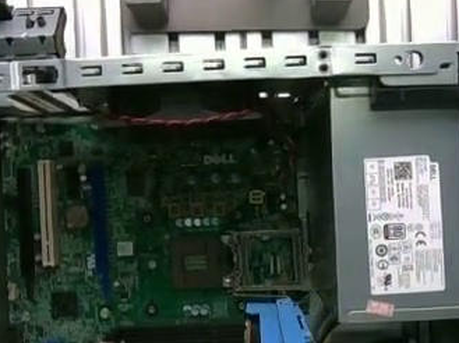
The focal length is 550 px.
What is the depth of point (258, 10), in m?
0.463
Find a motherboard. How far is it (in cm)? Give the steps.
Location: (147, 230)
Endpoints: (7, 262), (306, 262)
Size in the image = 306 - 7 = 299 px
True size ≈ 24.5 cm
Distance = focal length × true size / size in the image = 550 × 24.5 / 299 = 45.1 cm
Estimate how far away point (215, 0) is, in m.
0.462
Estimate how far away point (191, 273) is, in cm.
45.3
